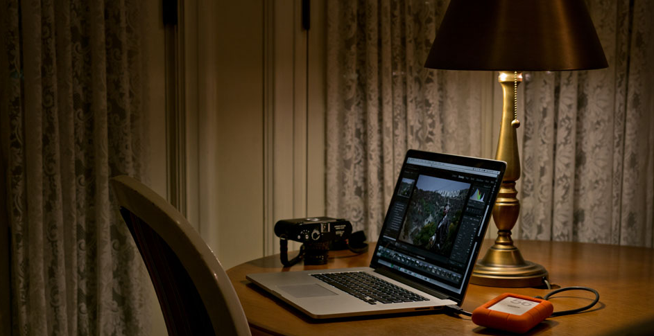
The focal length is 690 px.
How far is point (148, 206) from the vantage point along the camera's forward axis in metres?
0.92

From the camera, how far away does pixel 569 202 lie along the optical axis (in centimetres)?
285

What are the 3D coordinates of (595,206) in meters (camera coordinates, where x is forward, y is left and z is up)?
(2.84, -1.11, -0.16)

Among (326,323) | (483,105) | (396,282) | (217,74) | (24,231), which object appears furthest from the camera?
(483,105)

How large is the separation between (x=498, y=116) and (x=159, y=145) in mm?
1467

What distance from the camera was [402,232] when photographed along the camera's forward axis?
1.55m

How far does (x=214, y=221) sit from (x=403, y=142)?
2.68 ft

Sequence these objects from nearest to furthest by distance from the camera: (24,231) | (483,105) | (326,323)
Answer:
(326,323) → (24,231) → (483,105)

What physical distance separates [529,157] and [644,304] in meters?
1.59

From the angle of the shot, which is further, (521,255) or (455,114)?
(455,114)

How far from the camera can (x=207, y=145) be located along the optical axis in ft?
8.16

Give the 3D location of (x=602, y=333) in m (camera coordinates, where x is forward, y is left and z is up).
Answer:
(1.22, -0.49, -0.29)

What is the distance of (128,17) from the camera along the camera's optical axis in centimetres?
221

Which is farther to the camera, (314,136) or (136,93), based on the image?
(314,136)

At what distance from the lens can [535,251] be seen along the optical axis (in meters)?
1.90

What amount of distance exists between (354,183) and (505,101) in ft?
4.04

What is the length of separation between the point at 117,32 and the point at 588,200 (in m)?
1.96

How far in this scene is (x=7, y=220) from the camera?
6.88 feet

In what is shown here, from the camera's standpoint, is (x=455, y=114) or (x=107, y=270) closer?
(x=107, y=270)

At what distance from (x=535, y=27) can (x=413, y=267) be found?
562 millimetres

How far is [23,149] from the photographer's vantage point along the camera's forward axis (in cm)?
205

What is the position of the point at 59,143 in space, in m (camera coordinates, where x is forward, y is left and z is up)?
(2.10, 0.82, 0.07)

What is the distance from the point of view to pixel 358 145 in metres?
2.75
